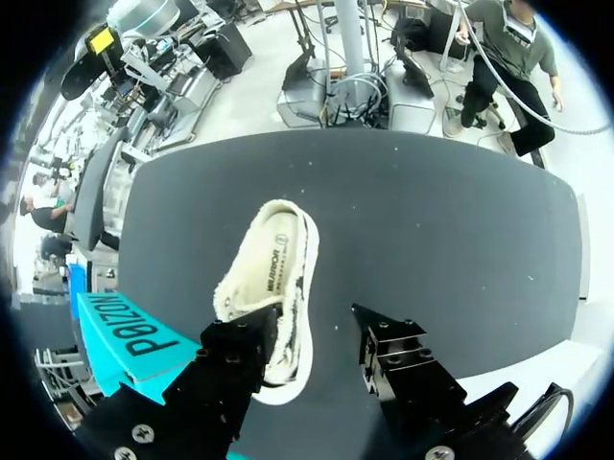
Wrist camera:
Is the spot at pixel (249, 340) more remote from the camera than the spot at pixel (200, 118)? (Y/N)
N
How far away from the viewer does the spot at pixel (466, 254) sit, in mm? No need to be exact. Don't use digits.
Two hundred nine millimetres
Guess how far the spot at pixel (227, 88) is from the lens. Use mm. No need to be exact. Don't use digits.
One thousand four hundred twenty-one millimetres
